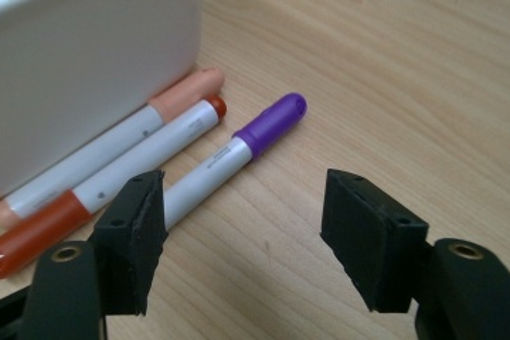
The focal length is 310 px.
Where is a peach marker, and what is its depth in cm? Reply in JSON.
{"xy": [109, 146], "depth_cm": 15.0}
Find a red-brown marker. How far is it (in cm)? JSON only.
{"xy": [99, 194], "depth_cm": 13.9}
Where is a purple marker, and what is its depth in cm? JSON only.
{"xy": [230, 159], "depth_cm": 15.0}
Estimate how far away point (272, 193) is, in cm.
15.8
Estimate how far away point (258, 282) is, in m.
0.138
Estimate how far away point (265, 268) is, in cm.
14.0
